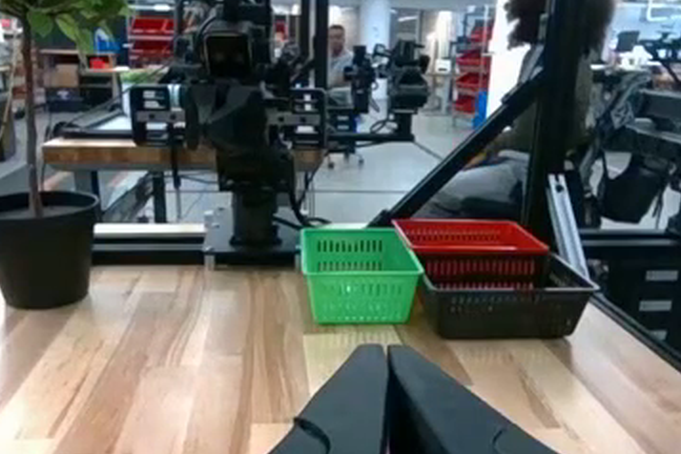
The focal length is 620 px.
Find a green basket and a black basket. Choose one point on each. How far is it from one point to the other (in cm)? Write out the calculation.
Green basket: at (361, 292), depth: about 60.4 cm
Black basket: at (493, 311), depth: about 57.9 cm
Difference in the image plane: about 12.4 cm
Depth difference = 60.4 - 57.9 = 2.5 cm
Distance = sqrt(difference in the image plane^2 + depth difference^2) = sqrt(12.4^2 + 2.5^2) = 12.6 cm
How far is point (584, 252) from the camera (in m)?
0.819
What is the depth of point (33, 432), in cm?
43.0
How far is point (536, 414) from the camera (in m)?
0.467
